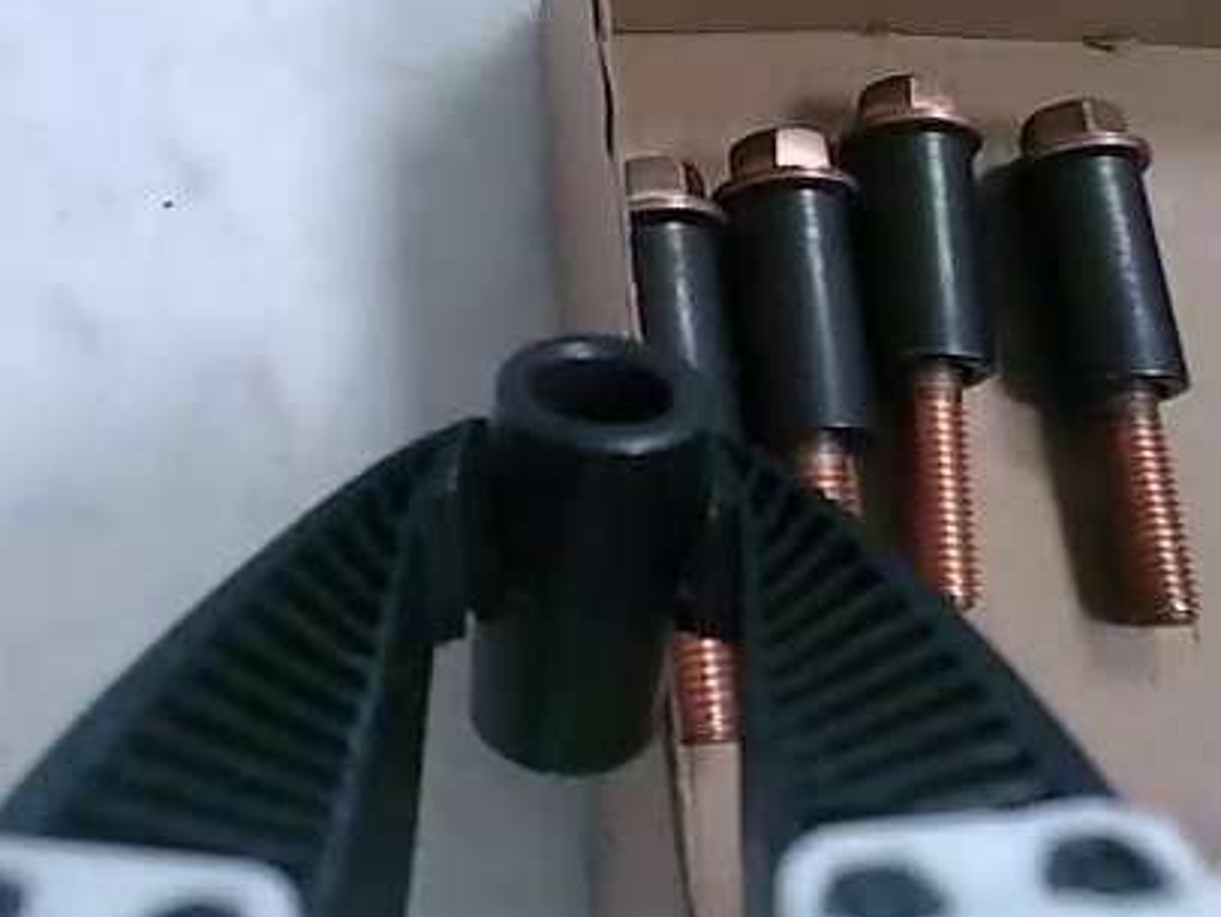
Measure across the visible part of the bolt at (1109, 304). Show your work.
Real size ≈ 7.8 cm
Edges: (1073, 99), (1165, 623)
Apparent size = √((1165 - 1073)² + (623 - 99)²) = 532 px
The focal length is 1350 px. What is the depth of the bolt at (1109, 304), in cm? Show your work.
Distance = focal length × real size / apparent size = 1350 × 7.8 / 532 = 19.8 cm
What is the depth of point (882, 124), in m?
0.200
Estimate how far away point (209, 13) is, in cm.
20.5
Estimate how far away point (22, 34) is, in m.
0.198
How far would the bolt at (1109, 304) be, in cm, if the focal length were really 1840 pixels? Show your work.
Distance = focal length × real size / apparent size = 1840 × 7.8 / 532 = 27.0 cm
